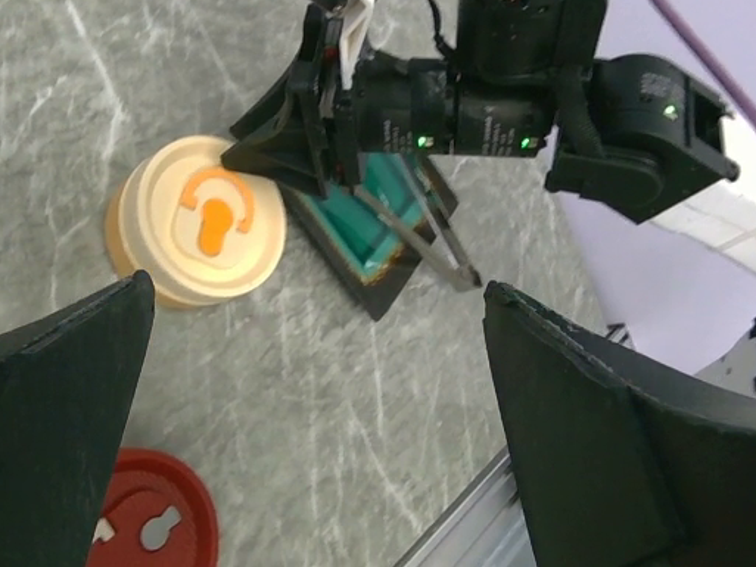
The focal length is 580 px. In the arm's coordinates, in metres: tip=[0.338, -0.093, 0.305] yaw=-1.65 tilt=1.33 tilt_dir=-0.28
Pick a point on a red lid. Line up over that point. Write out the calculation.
Red lid: pixel (156, 527)
Spot straight below the gripper: (35, 381)
Gap right in the image ≈ 0.066 m
Gap up in the image ≈ -0.081 m
Image right, in the arm's axes = (cos(yaw), sin(yaw)) = (cos(-1.65), sin(-1.65)) = (-0.079, -0.997)
Image up, in the arm's axes = (-sin(yaw), cos(yaw)) = (0.997, -0.079)
Move = gap right · image right + gap up · image up = 0.066 · (-0.079, -0.997) + (-0.081) · (0.997, -0.079) = (-0.086, -0.059) m
Target = tip + move = (0.338, -0.093) + (-0.086, -0.059) = (0.252, -0.152) m
Distance to move = √((-0.086)² + (-0.059)²) = 0.104 m
Lined up to begin with (within 0.02 m)? 0.104 ≥ 0.02, so no
